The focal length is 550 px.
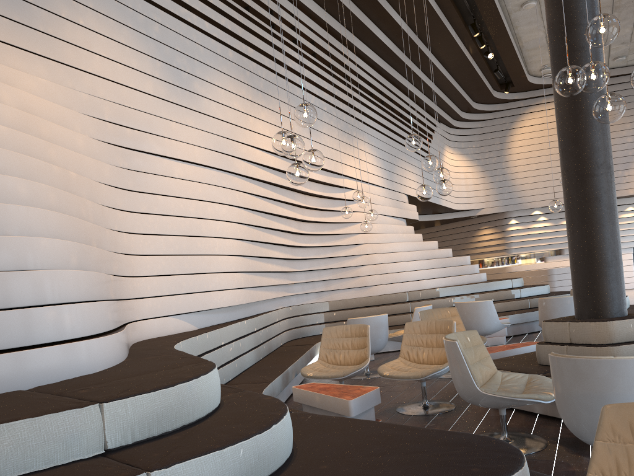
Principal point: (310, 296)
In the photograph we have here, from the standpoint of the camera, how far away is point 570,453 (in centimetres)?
342

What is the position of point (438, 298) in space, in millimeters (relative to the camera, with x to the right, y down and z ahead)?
(2244, 23, 9568)

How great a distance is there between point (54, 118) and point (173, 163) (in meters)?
1.34

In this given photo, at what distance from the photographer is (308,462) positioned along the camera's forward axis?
81.2 inches

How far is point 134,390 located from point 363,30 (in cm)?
893

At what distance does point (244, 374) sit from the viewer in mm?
5618

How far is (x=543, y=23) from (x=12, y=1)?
11090mm

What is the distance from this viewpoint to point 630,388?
94.0 inches

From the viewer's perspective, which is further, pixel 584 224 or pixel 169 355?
pixel 584 224

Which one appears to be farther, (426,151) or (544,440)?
(426,151)

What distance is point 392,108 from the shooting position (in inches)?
449

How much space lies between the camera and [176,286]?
4961mm

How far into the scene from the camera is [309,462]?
2060mm

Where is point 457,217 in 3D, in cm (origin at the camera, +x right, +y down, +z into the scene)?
(439, -236, 1628)

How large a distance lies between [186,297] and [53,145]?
1.85 m

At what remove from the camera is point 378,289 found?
369 inches

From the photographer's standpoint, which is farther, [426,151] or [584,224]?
[426,151]

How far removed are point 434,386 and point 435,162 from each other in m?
2.34

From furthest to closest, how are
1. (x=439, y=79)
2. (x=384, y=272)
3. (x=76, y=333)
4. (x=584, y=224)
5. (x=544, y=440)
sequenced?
(x=439, y=79) → (x=384, y=272) → (x=584, y=224) → (x=544, y=440) → (x=76, y=333)

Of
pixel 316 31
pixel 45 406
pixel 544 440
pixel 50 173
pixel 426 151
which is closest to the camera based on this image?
pixel 45 406

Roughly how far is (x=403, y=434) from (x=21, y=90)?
10.7ft

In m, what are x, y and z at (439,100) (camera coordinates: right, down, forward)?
(3.20, -4.89, 13.59)

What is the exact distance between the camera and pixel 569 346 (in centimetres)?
425
